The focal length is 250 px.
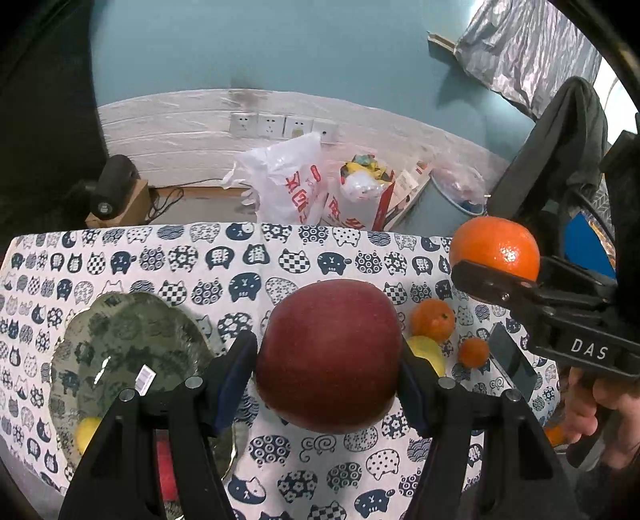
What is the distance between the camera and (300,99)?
601 millimetres

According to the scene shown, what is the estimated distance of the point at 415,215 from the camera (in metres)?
0.870

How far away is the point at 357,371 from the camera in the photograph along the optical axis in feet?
0.261

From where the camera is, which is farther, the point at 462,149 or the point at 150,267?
the point at 462,149

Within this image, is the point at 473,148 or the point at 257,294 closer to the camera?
the point at 257,294

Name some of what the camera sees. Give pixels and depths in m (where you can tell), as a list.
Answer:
- white plastic bag (288,188): 0.671 m
- small orange (474,352): 0.282 m
- dark garment (560,148)
- yellow fruit (87,434)
- green glass plate (120,340)
- red-and-white bag (357,205): 0.669 m

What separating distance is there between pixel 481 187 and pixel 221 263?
79.8 centimetres

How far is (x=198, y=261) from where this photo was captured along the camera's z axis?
28.8 centimetres

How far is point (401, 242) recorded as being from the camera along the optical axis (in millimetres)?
370

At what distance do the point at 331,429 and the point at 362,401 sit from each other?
19 mm

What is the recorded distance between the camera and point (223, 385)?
0.074m

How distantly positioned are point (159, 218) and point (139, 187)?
14.8cm

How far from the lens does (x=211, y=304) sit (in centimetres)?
26.4

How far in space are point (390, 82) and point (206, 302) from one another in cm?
75.6

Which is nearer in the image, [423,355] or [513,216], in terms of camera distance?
[423,355]

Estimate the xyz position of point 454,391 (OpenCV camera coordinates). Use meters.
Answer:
(0.047, 0.042, 0.067)

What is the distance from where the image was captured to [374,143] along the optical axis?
748 mm

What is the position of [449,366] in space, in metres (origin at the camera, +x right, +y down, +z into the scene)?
(0.190, 0.140, 0.302)
